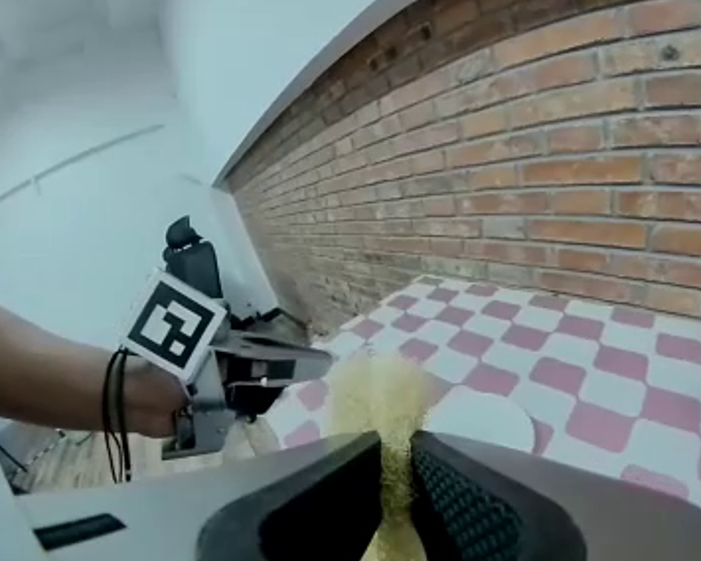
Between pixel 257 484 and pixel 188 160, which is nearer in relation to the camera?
pixel 257 484

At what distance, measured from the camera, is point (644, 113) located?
288 millimetres

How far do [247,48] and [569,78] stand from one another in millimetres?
1078

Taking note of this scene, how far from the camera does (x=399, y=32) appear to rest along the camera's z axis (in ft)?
1.934

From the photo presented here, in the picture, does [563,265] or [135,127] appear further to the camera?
[135,127]

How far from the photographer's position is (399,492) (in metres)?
0.095

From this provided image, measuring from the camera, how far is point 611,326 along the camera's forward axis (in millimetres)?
415

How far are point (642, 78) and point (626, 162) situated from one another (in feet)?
0.457

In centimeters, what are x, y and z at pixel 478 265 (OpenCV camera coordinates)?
(33.1, -4.0, 72.4)

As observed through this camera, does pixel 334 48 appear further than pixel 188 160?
No

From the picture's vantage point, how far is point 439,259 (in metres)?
0.841

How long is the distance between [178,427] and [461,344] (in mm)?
487

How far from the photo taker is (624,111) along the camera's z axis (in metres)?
0.313

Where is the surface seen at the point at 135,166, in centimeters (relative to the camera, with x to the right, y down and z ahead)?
(-196.7, -101.7, 237.6)

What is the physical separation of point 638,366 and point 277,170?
1.665 meters

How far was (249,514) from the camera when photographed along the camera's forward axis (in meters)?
0.054

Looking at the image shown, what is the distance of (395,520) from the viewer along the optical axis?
9.6cm
